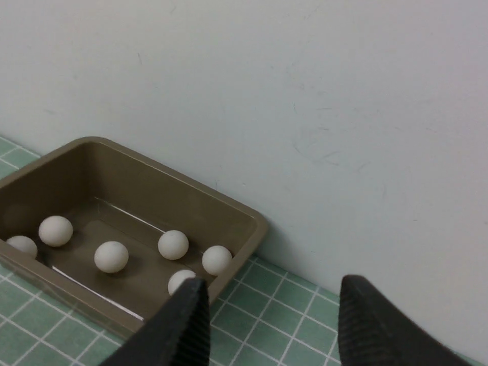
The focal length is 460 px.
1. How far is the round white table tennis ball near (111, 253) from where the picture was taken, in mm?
574 millimetres
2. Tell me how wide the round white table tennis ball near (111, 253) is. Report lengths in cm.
4.0 centimetres
